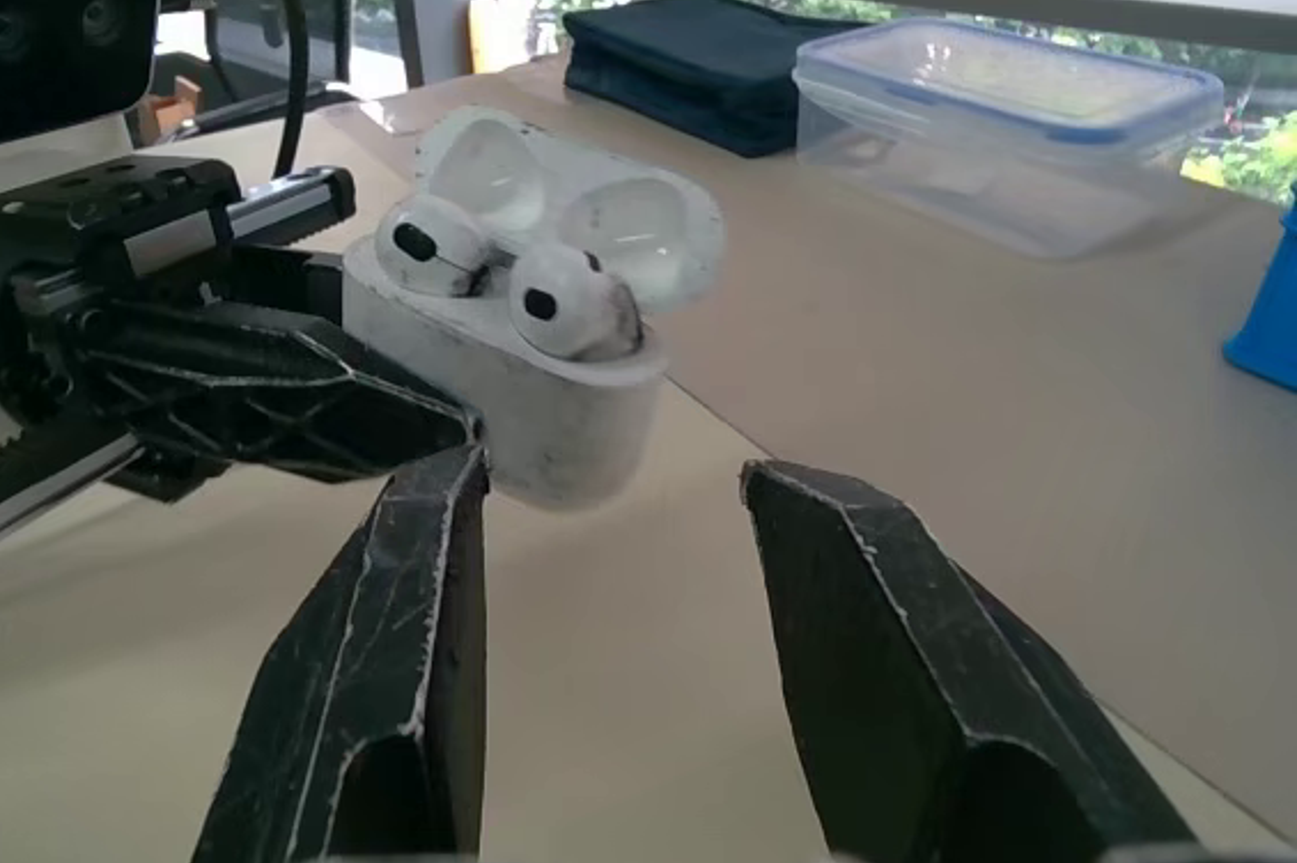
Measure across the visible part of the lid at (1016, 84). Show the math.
Actual span ≈ 22.3 cm
Opposite edges: (808, 43), (1208, 123)
Span in pixels = √((1208 − 808)² + (123 − 43)²) = 408 px
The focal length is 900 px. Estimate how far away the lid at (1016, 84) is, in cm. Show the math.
Depth = focal length × actual span / span in pixels = 900 × 22.3 / 408 = 49.2 cm
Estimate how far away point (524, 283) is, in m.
0.121
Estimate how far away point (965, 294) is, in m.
0.450
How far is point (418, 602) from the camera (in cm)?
6.6
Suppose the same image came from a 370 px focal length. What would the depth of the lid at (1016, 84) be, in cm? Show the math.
Depth = focal length × actual span / span in pixels = 370 × 22.3 / 408 = 20.2 cm
